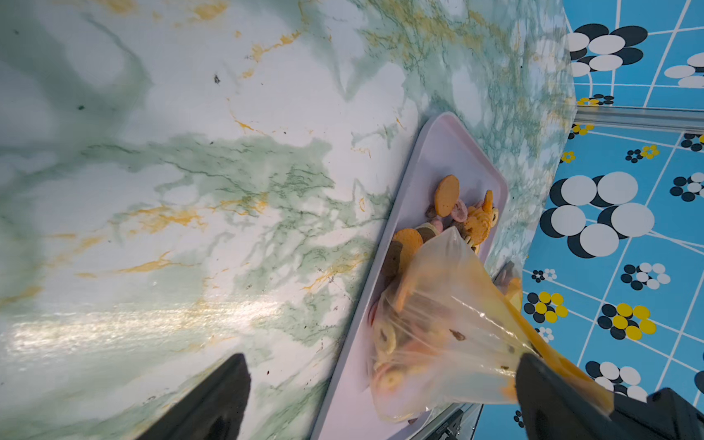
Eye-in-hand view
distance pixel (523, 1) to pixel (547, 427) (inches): 16.9
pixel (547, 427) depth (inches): 3.0
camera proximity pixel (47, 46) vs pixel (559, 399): pixel (559, 399)
